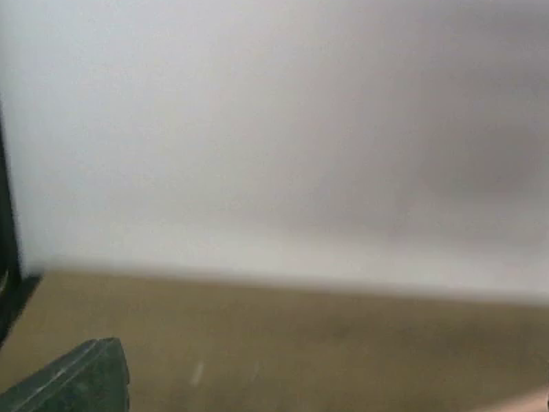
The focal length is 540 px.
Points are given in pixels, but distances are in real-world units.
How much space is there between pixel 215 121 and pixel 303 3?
171 millimetres

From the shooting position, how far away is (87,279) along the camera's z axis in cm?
72.5

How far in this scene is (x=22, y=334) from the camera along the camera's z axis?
644 millimetres

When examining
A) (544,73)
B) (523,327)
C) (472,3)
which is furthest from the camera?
(523,327)

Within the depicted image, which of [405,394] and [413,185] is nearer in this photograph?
[405,394]

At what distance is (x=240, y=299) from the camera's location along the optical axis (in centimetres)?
72.0

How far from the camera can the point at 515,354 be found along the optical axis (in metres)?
0.68

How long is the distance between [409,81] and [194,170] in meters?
0.28

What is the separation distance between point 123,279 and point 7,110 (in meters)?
0.25

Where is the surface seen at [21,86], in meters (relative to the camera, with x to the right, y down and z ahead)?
(-0.279, -0.134, 0.622)

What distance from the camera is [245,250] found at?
28.99 inches

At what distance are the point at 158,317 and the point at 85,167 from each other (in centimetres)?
20.2

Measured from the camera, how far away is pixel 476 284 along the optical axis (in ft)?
2.51

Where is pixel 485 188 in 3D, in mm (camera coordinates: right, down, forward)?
(274, -23, 678)

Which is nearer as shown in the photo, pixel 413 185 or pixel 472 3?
pixel 472 3

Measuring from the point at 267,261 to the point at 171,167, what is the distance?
183 mm

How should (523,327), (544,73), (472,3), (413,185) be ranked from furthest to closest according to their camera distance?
(523,327)
(413,185)
(544,73)
(472,3)

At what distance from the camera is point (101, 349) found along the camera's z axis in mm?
91

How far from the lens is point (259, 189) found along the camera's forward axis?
0.69 meters

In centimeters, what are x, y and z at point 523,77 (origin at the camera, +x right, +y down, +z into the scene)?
(29.2, -15.0, 59.7)

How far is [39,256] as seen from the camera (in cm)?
74.9

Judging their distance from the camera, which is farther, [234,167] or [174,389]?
[234,167]

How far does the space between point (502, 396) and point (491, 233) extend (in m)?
0.21
